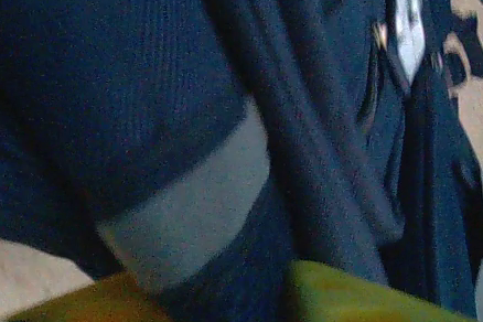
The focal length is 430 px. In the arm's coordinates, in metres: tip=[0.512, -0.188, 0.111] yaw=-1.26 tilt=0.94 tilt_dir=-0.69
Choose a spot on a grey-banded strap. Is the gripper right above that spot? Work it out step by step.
Grey-banded strap: at (201, 217)
Spot straight below the gripper: (46, 214)
Offset right in the image ≈ -0.022 m (measured parallel to the ground, though from here the point appears right of the landing spot)
Offset up in the image ≈ 0.020 m
Image right, in the arm's axes = (cos(yaw), sin(yaw)) = (cos(-1.26), sin(-1.26)) = (0.306, -0.952)
Image up, in the arm's axes = (-sin(yaw), cos(yaw)) = (0.952, 0.306)
Move = offset right × image right + offset up × image up = -0.022 × (0.306, -0.952) + 0.020 × (0.952, 0.306) = (0.012, 0.027) m
Goal = tip + move = (0.512, -0.188) + (0.012, 0.027) = (0.524, -0.161) m
Length of the move = √(0.012² + 0.027²) = 0.030 m
Lined up (within 0.02 m)? 0.030 ≥ 0.02, so no
